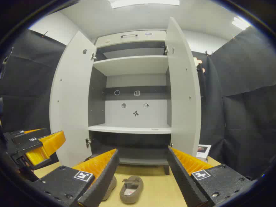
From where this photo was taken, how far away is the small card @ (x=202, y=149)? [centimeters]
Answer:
58.7 cm.
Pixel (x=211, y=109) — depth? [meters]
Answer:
0.927 m.
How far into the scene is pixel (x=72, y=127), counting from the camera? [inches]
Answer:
15.1 in.
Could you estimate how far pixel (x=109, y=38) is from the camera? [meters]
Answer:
0.585 m.
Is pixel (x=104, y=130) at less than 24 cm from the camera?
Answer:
Nope.
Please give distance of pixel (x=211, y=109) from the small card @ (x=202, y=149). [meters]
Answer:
0.587 m.
